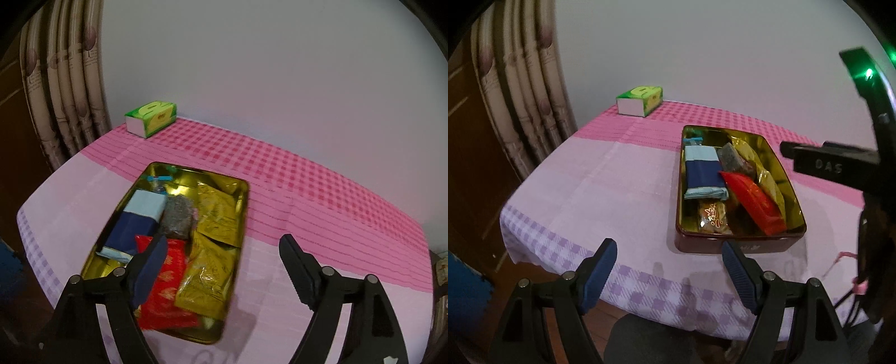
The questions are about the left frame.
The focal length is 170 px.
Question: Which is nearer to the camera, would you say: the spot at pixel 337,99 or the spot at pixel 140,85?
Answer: The spot at pixel 337,99.

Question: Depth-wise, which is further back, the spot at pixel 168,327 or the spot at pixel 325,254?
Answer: The spot at pixel 325,254.

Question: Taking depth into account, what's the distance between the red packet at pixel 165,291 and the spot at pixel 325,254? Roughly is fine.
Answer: Around 26 centimetres.

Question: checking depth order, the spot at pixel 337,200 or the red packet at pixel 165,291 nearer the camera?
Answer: The red packet at pixel 165,291.

